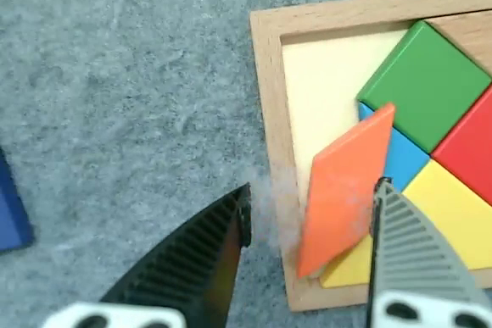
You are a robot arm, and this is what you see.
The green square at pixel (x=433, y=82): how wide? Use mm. roughly 35 millimeters
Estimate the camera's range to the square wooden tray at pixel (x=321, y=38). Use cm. roughly 14.3 centimeters
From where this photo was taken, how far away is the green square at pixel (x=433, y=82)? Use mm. roughly 140 millimeters
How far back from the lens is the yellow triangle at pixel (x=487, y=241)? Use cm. roughly 15.3 centimeters
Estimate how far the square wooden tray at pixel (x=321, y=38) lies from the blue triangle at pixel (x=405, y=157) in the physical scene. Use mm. roughly 55 millimeters
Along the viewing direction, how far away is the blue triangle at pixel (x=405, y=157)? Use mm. roughly 146 millimeters
